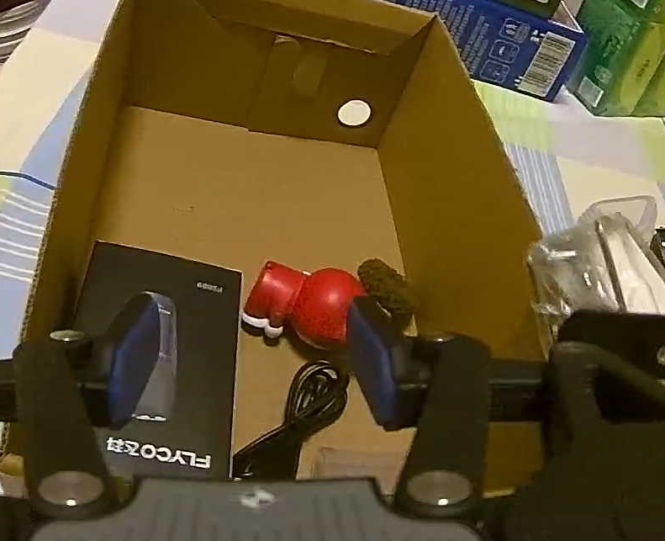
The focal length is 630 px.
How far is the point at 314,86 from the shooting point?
43.8 cm

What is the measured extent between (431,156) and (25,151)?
0.274m

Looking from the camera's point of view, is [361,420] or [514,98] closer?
[361,420]

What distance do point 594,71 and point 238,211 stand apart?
0.477m

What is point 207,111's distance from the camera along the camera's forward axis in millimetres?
450

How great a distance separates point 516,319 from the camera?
0.959 ft

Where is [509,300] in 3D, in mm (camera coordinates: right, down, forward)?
(87, 17, 301)

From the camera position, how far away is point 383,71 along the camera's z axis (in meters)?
0.436

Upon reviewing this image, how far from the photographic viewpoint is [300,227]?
42.3 centimetres

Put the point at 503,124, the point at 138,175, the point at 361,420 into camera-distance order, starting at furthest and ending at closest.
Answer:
the point at 503,124
the point at 138,175
the point at 361,420

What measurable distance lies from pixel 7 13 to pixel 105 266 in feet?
2.902

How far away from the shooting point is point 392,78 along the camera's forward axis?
1.452ft

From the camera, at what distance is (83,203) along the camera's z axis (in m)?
0.292

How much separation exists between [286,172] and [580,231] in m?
0.289

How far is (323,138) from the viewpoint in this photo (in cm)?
48.1

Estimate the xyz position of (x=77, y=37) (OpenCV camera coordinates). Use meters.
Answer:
(-0.215, -0.194, 0.472)

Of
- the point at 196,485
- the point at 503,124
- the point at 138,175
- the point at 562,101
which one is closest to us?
the point at 196,485

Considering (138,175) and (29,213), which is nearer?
(29,213)

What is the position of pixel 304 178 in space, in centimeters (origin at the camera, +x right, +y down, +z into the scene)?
(-2.0, -6.7, 45.3)

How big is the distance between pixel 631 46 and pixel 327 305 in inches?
19.68

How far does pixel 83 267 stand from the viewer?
0.307 metres

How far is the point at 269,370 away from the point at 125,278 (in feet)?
0.323

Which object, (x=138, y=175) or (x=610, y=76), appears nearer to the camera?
(x=138, y=175)
